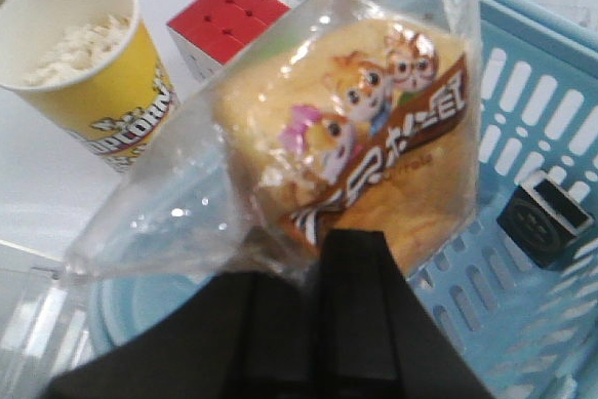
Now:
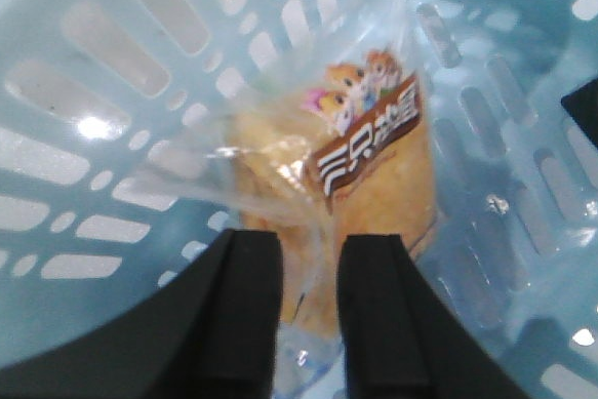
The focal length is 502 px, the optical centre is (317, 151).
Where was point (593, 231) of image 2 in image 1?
[521, 298]
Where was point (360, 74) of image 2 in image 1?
moved
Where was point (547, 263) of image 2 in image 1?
[494, 317]
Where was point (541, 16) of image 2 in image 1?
[481, 172]
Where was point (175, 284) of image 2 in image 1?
on the gripper
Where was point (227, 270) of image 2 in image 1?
on the gripper
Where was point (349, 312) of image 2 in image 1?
on the gripper
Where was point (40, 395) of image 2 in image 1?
on the gripper
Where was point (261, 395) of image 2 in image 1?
on the gripper
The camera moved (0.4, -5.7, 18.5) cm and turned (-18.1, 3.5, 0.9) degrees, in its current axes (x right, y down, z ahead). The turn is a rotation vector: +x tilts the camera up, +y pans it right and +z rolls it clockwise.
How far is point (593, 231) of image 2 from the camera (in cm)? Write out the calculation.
Match in image 1: (521, 298)
Lens distortion: small
Without the rotation = (521, 298) rotated by (18.1, -3.5, -0.9) degrees = (480, 131)
Parallax in x = 480 − 593 = -113 px
Pixels from centre = 480 − 317 = 163 px
Depth = (focal length × move right − pixels from centre × move ahead) ÷ parallax = (502 × 0.4 − 163 × 18.5) ÷ (-113) = (200.8 − 3015.5) ÷ (-113) = -2814.7 ÷ (-113) = 24.9 cm
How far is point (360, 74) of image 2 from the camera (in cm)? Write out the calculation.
Match in image 1: it moved, so can't triangulate
Estimated depth ≈ 15.0 cm
